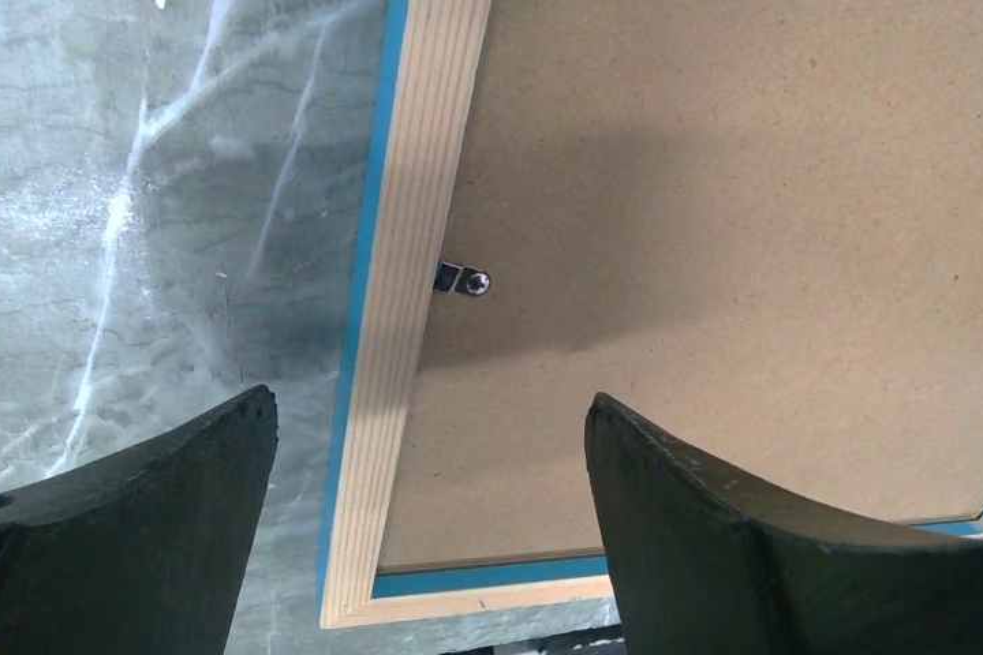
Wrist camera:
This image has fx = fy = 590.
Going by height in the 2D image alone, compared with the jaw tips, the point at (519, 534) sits lower.
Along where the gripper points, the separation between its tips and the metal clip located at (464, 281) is 2.6 cm.
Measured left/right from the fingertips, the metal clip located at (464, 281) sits 0.9 cm to the right.
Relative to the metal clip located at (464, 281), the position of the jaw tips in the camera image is lower.
